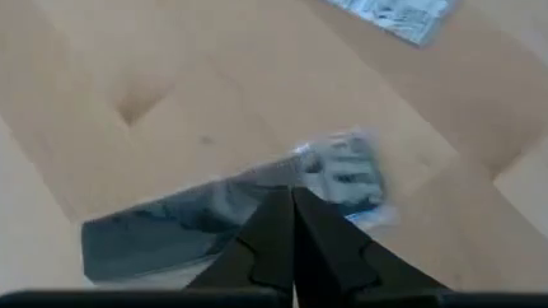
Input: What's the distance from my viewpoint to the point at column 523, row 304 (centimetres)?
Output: About 3.7cm.
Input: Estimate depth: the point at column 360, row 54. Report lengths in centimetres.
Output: About 17.4cm.
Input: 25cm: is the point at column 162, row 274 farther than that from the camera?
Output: No.
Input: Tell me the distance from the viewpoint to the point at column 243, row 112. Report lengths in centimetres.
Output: About 17.7cm.
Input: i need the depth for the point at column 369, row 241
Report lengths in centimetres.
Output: About 7.7cm.
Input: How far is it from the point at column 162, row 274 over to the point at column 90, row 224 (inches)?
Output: About 1.6in.
